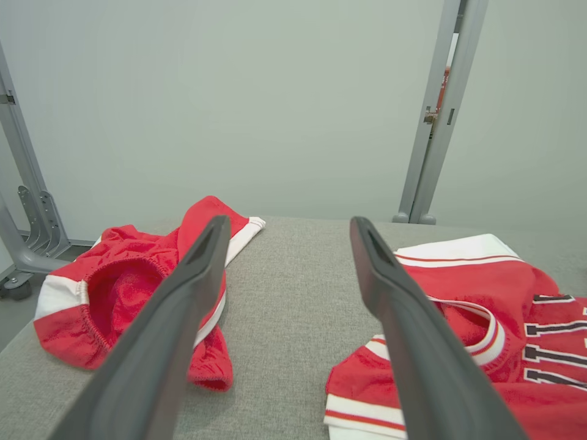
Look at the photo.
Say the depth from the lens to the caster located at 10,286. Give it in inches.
28.6
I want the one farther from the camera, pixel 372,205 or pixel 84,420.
pixel 372,205
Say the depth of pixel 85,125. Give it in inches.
28.0
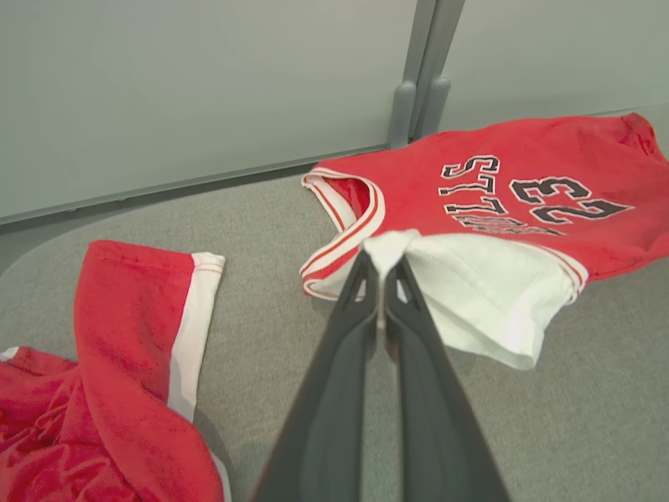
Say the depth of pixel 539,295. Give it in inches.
5.4
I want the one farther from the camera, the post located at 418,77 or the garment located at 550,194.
post
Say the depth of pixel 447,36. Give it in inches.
20.6
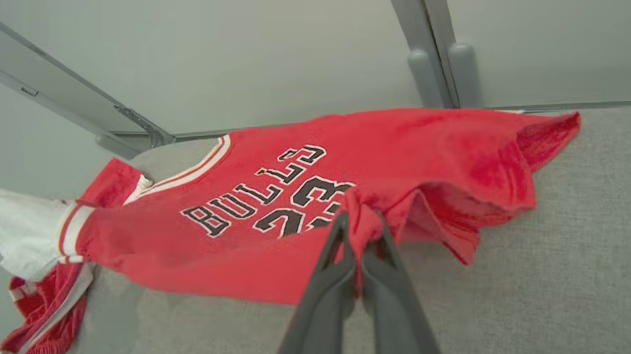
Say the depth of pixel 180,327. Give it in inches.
13.4
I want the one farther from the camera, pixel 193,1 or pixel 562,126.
pixel 193,1
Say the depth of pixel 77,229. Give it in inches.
10.7
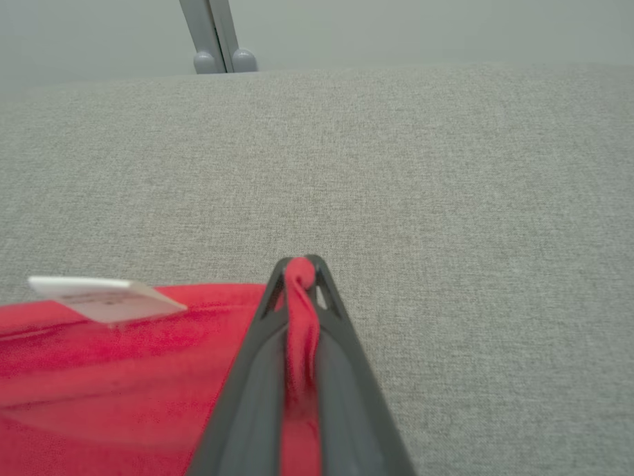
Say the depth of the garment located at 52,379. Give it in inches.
5.8
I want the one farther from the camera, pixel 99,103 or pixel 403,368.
pixel 99,103
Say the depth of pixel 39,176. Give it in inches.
9.1
